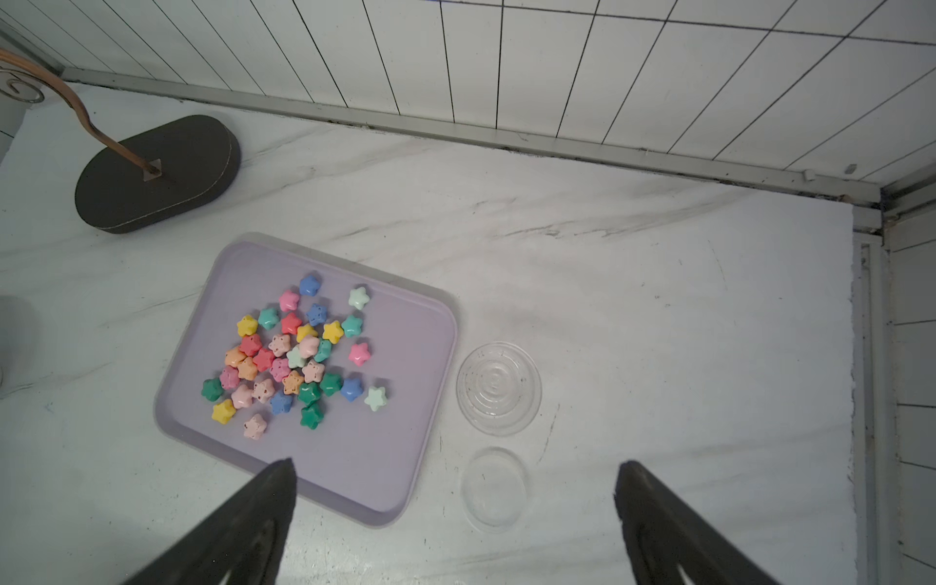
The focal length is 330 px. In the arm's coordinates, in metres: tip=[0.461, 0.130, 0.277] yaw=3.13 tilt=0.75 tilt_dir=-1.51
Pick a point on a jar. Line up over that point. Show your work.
Jar: pixel (498, 388)
Going straight down, the gripper lands at: (471, 419)
Error right in the image ≈ 0.030 m
Error up in the image ≈ 0.030 m
Image right, in the arm's axes = (cos(yaw), sin(yaw)) = (cos(3.13), sin(3.13)) = (-1.000, 0.012)
Image up, in the arm's axes = (-sin(yaw), cos(yaw)) = (-0.012, -1.000)
Move = error right × image right + error up × image up = 0.030 × (-1.000, 0.012) + 0.030 × (-0.012, -1.000) = (-0.030, -0.030) m
Target = tip + move = (0.461, 0.130) + (-0.030, -0.030) = (0.431, 0.100) m
Distance to move = √((-0.030)² + (-0.030)²) = 0.042 m
Lined up before moving (within 0.02 m)? 0.042 ≥ 0.02, so no
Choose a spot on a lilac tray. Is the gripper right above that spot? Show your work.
Lilac tray: pixel (384, 457)
Going straight down, the gripper lands at: (471, 419)
Error right in the image ≈ -0.091 m
Error up in the image ≈ -0.036 m
Image right, in the arm's axes = (cos(yaw), sin(yaw)) = (cos(3.13), sin(3.13)) = (-1.000, 0.012)
Image up, in the arm's axes = (-sin(yaw), cos(yaw)) = (-0.012, -1.000)
Move = error right × image right + error up × image up = -0.091 × (-1.000, 0.012) + (-0.036) × (-0.012, -1.000) = (0.091, 0.035) m
Target = tip + move = (0.461, 0.130) + (0.091, 0.035) = (0.552, 0.165) m
Distance to move = √(0.091² + 0.035²) = 0.097 m
Lined up (within 0.02 m)? 0.097 ≥ 0.02, so no
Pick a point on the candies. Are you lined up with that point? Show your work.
Candies: pixel (298, 355)
Going straight down, the gripper lands at: (471, 419)
Error right in the image ≈ -0.190 m
Error up in the image ≈ 0.061 m
Image right, in the arm's axes = (cos(yaw), sin(yaw)) = (cos(3.13), sin(3.13)) = (-1.000, 0.012)
Image up, in the arm's axes = (-sin(yaw), cos(yaw)) = (-0.012, -1.000)
Move = error right × image right + error up × image up = -0.190 × (-1.000, 0.012) + 0.061 × (-0.012, -1.000) = (0.189, -0.063) m
Target = tip + move = (0.461, 0.130) + (0.189, -0.063) = (0.650, 0.067) m
Distance to move = √(0.189² + (-0.063)²) = 0.199 m
Lined up (within 0.02 m)? 0.199 ≥ 0.02, so no
